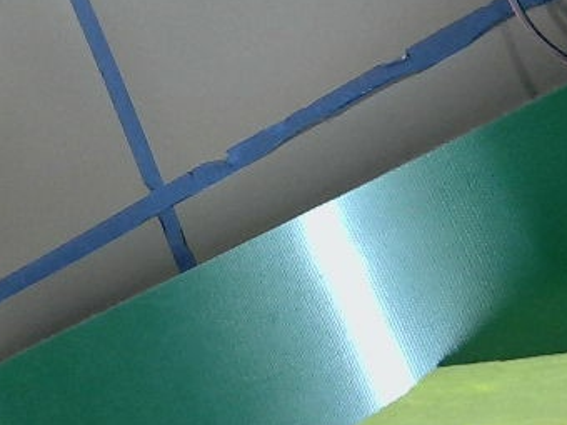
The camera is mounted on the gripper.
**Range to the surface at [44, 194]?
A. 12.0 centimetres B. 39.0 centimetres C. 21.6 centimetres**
B. 39.0 centimetres

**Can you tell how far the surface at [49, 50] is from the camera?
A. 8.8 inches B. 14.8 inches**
B. 14.8 inches

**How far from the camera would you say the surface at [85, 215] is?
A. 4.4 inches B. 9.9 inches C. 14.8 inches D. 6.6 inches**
C. 14.8 inches

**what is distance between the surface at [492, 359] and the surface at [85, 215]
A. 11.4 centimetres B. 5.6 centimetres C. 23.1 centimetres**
C. 23.1 centimetres

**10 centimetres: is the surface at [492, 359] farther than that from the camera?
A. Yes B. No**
A. Yes

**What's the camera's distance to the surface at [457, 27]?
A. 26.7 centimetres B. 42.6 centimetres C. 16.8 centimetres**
A. 26.7 centimetres

